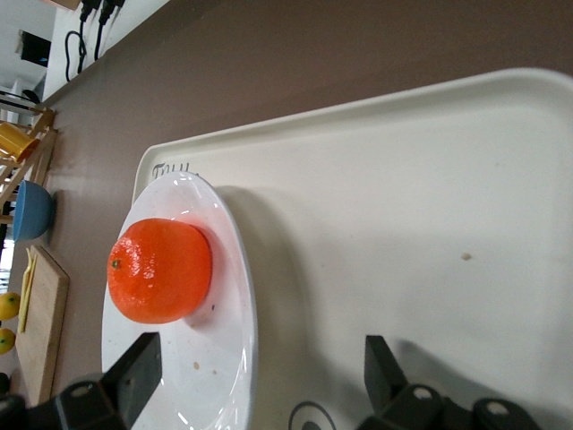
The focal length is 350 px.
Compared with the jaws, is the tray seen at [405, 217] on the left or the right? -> right
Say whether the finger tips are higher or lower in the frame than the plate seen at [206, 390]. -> higher
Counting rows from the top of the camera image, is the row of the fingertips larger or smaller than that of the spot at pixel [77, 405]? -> smaller
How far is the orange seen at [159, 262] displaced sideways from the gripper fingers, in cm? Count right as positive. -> -7
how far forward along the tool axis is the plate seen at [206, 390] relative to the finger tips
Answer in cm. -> 7
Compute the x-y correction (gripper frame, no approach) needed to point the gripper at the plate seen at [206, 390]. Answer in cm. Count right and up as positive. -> -5, -7
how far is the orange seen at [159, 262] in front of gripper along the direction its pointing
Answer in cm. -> 5
